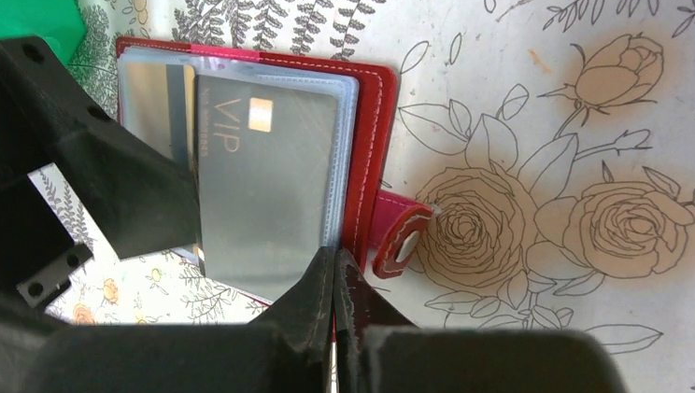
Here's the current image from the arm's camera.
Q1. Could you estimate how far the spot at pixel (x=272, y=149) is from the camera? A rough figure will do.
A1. 0.15 meters

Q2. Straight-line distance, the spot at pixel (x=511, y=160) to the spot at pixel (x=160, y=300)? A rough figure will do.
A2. 0.20 meters

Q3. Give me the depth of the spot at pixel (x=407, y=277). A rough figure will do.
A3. 0.14 meters

